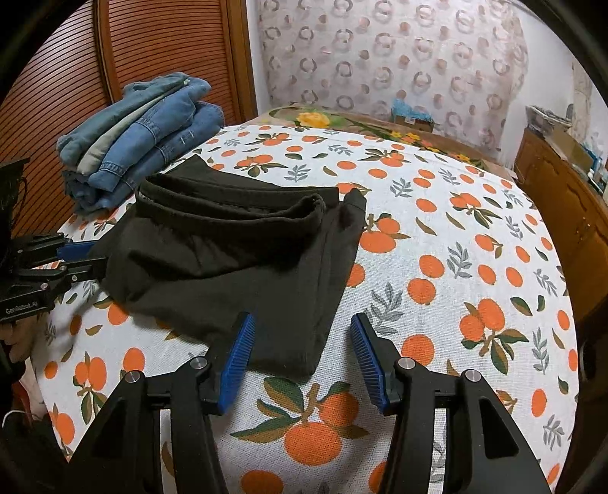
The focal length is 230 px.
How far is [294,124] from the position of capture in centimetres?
105.4

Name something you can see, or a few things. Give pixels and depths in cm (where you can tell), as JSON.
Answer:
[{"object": "slatted wooden panel", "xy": [152, 46]}, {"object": "wooden cabinet", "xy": [562, 198]}, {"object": "pants", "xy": [228, 258], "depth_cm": 14.7}]

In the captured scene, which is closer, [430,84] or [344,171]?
[344,171]

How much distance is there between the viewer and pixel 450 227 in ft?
0.58

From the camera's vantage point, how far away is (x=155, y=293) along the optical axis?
0.445 feet

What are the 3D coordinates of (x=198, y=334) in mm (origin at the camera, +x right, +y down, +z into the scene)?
(-61, 44, 126)

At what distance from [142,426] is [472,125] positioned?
2.14m

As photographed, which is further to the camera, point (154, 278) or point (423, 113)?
point (423, 113)

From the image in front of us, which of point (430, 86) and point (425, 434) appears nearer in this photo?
point (425, 434)

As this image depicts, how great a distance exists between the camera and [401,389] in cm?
6.7

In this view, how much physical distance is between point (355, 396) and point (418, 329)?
5.5 centimetres

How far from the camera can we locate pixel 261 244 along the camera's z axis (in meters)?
0.15

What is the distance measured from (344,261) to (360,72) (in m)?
1.99

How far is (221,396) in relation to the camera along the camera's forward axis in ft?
0.21

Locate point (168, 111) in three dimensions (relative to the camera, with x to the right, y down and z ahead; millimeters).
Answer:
(-184, -206, 240)

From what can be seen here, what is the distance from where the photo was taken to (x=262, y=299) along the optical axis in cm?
13.4

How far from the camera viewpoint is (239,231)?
0.466 feet

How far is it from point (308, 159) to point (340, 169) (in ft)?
0.14
